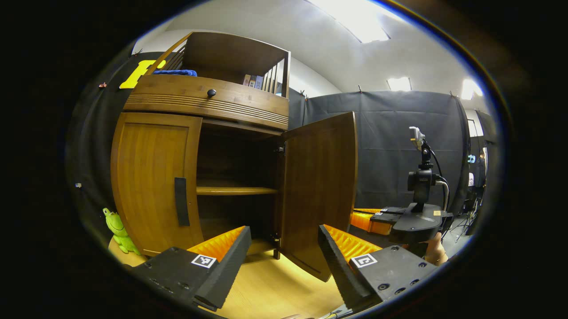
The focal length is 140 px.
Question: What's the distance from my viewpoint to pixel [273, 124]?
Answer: It's about 18.5 inches away.

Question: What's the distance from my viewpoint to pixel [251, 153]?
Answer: It's about 28.3 inches away.

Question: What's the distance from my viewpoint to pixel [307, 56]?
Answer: It's about 73.8 inches away.

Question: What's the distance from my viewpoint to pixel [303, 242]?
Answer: It's about 14.9 inches away.

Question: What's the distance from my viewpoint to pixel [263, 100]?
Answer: It's about 18.0 inches away.

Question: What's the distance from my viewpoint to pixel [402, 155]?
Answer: It's about 34.8 inches away.

